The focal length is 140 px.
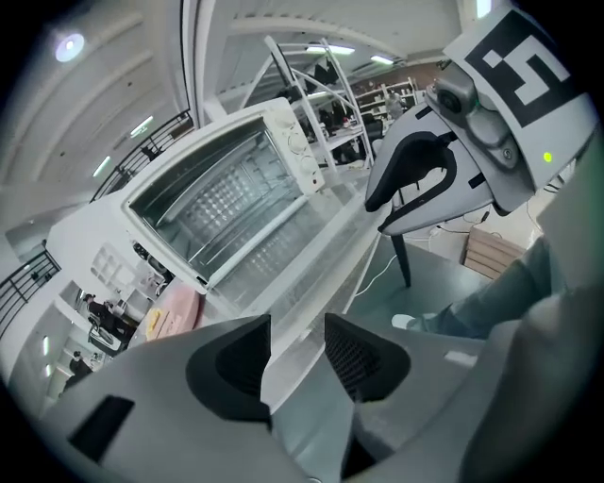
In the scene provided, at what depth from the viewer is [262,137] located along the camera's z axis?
30.1 cm

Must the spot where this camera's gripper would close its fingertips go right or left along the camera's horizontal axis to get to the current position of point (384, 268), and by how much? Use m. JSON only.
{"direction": "right", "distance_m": 0.636}

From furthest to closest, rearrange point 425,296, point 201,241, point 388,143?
point 425,296
point 201,241
point 388,143

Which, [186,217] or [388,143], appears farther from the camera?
[186,217]

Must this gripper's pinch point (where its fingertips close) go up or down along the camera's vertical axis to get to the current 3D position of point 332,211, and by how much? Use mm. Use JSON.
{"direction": "up", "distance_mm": 123}

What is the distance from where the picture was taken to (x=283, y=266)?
257 millimetres

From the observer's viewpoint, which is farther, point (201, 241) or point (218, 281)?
point (201, 241)

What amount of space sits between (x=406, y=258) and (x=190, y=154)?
33.33 inches

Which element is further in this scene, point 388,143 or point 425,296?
point 425,296

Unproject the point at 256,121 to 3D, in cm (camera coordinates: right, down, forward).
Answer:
(-9.8, -26.9, 25.0)

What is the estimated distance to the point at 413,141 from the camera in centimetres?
8.6

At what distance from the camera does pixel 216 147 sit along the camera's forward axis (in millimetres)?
244

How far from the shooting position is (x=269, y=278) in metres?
0.247

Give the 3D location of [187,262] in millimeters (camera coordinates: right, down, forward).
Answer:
(-238, 42, 252)

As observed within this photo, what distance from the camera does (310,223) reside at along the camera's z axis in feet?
1.035

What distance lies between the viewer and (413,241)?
1.227 meters

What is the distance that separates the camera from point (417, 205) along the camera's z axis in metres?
0.097

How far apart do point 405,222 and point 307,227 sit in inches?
8.51

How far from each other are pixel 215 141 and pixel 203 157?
0.047 meters

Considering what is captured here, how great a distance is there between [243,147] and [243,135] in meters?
0.028

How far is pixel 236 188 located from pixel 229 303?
41.3 centimetres

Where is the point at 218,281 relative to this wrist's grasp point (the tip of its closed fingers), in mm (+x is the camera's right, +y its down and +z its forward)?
(-191, 33, 176)

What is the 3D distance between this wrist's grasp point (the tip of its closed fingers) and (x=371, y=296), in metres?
0.980

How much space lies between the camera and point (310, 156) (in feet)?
1.116

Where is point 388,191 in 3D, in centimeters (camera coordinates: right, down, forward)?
(9.0, -5.3, 12.8)

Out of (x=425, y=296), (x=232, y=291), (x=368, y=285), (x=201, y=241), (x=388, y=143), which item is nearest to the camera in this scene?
(x=388, y=143)

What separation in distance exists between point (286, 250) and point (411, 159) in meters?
0.245
